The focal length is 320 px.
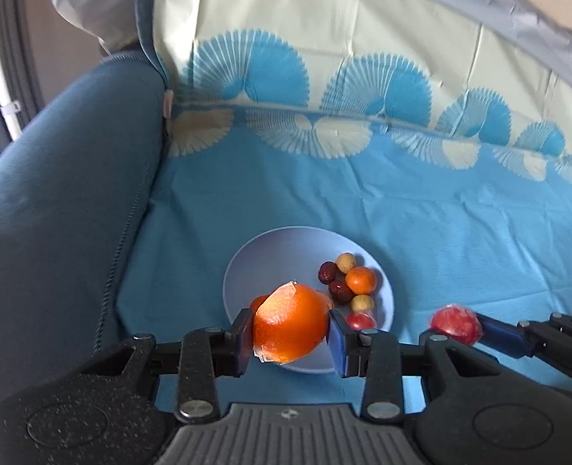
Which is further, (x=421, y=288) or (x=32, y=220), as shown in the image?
(x=421, y=288)

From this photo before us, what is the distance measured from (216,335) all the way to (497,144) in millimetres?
909

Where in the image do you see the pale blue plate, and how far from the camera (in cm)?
[257, 262], 38.4 cm

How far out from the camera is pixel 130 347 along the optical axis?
0.279 ft

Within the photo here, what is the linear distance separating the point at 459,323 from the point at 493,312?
0.297 meters

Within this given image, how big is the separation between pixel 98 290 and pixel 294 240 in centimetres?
24.5

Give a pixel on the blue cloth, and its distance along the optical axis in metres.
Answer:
[450,227], 0.487 metres

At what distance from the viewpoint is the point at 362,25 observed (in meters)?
0.534

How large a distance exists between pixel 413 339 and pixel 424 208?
0.255 meters

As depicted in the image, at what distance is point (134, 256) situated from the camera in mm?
373

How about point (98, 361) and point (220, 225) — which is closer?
point (98, 361)

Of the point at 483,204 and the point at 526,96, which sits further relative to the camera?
the point at 526,96

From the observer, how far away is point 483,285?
16.05 inches

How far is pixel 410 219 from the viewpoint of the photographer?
491 millimetres

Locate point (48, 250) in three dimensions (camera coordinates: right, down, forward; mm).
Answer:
(-207, 14, 221)

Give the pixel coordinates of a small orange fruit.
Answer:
(361, 279)

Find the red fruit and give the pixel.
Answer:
(455, 322)

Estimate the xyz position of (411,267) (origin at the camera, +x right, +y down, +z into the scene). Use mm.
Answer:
(177, 49, 423)

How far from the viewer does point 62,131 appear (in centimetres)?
30.2

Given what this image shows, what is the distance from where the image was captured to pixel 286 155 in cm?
57.1

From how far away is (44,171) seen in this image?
253 millimetres
